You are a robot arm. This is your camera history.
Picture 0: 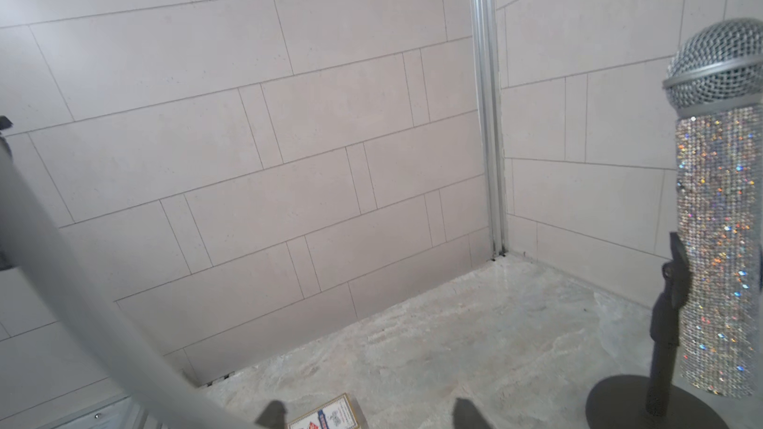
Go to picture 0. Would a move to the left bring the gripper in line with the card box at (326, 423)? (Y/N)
Y
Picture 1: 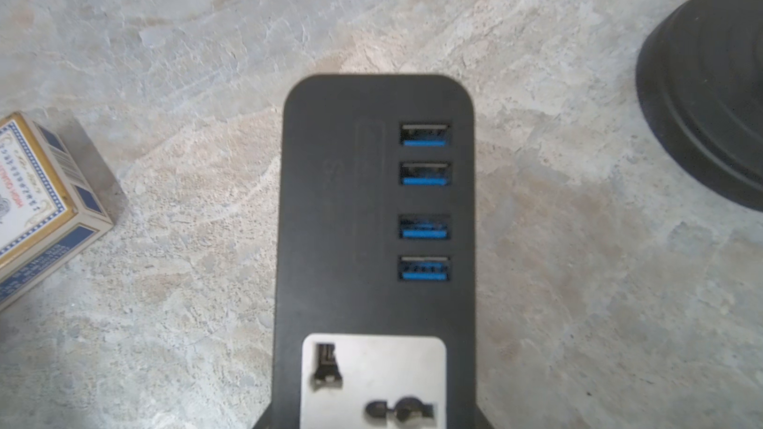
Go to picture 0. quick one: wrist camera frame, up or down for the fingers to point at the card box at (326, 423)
down
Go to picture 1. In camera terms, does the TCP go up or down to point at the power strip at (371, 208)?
up
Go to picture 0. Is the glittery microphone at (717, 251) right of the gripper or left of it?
right
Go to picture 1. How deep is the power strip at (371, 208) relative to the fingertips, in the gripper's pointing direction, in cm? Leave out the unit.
0.5
